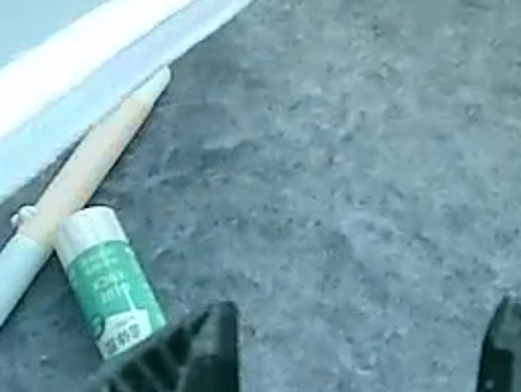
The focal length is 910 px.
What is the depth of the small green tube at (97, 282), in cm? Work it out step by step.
Real size ~ 1.9 cm
Opposite edges: (73, 294), (137, 264)
Size in the image = sqrt((137 - 73)**2 + (294 - 264)**2) = 71 px
Depth = focal length * real size / size in the image = 910 * 1.9 / 71 = 24.4 cm
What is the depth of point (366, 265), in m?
0.27
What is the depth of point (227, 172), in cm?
28.2
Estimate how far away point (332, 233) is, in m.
0.27
